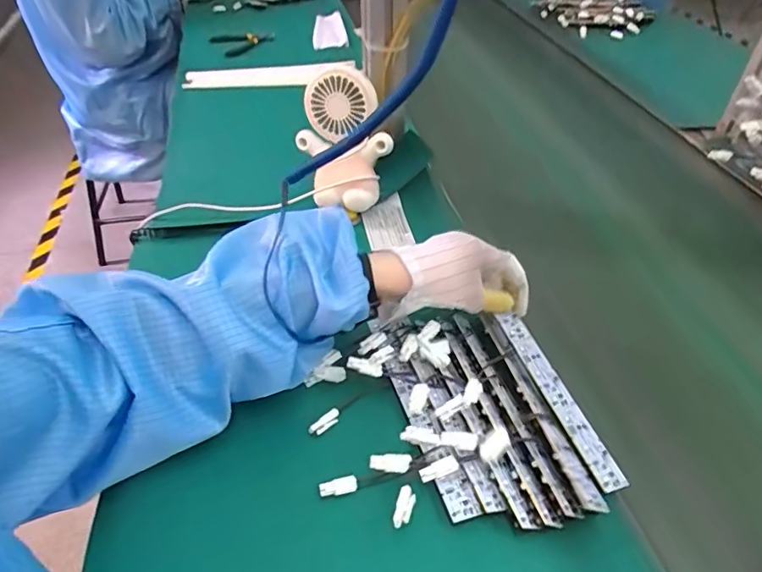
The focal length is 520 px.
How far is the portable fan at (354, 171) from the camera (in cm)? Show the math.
Edge pixels: (323, 70), (368, 210)
Real size ~ 15.7 cm
Size in the image = sqrt((368 - 323)**2 + (210 - 70)**2) = 147 px
Distance = focal length * real size / size in the image = 520 * 15.7 / 147 = 55.5 cm
